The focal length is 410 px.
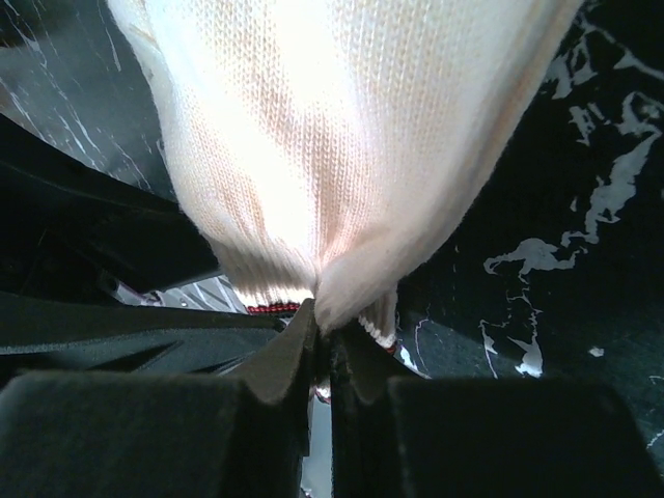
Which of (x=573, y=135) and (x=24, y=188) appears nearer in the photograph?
(x=573, y=135)

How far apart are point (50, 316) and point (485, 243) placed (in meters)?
0.12

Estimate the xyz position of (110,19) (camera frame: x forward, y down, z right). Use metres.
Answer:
(0.155, -0.090, -0.086)

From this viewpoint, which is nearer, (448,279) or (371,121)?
(371,121)

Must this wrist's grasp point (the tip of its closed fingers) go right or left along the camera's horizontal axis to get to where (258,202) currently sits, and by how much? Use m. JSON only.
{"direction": "left", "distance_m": 0.020}

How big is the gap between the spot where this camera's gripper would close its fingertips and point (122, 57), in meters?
0.13

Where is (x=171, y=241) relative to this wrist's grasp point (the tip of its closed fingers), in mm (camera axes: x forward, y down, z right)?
(14, -24, -62)

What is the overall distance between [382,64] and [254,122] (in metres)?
0.04

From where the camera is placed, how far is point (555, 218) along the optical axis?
85mm

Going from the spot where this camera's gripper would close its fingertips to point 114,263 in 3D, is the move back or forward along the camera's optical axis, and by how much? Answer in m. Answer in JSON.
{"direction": "forward", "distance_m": 0.019}

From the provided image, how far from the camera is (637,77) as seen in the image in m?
0.06

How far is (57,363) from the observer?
0.13m

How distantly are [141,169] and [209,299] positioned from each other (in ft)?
0.40

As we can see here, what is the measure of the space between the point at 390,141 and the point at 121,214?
0.363 feet

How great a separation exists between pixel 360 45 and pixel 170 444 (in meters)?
0.07

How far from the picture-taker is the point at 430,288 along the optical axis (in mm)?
128

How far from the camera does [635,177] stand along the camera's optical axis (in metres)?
0.07

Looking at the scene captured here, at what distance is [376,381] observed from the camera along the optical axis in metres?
0.07

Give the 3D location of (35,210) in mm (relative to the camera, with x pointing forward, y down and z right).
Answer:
(144, -16, -106)

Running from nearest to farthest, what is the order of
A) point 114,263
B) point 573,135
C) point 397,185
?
point 573,135
point 397,185
point 114,263

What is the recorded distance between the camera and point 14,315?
0.11 m

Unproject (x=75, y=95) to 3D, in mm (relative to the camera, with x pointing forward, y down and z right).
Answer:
(236, -93, -151)

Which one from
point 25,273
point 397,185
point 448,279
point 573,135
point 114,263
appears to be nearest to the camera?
point 573,135

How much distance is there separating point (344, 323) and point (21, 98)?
14.24 inches

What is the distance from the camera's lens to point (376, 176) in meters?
0.10

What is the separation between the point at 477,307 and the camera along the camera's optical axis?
0.389 feet

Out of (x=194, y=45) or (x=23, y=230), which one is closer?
(x=194, y=45)
